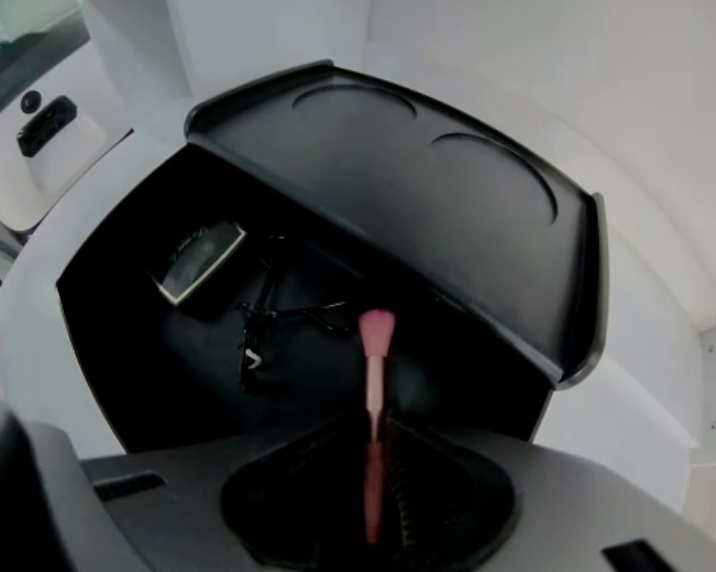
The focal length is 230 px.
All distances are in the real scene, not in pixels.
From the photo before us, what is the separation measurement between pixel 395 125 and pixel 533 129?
0.686 ft

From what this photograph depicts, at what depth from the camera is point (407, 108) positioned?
0.137 m

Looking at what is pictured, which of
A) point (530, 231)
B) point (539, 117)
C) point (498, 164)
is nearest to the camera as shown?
point (530, 231)

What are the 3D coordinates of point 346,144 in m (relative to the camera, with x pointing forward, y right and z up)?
(0.111, -0.007, 0.074)

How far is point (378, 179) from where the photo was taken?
99 millimetres

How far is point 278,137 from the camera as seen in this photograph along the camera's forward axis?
113mm

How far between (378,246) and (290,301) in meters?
0.074

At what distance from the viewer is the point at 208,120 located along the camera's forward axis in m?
0.122

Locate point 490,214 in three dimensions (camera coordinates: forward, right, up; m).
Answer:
(0.095, 0.061, 0.034)

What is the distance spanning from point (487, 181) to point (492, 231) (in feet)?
0.122

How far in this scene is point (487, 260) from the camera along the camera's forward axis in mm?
83

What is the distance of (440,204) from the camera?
0.312 feet

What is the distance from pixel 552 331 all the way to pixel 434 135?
12.4 centimetres

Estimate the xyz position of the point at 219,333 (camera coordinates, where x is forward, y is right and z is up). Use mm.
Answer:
(127, -84, -27)

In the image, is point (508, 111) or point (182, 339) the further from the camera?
point (508, 111)

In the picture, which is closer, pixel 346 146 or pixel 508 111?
pixel 346 146

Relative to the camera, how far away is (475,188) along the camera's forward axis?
0.335 ft

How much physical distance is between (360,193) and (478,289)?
0.202 ft

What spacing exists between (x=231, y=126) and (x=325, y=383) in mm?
161

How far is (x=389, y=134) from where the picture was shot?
0.118 meters

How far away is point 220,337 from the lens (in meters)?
0.126

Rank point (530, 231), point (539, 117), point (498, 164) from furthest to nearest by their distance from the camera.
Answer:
1. point (539, 117)
2. point (498, 164)
3. point (530, 231)
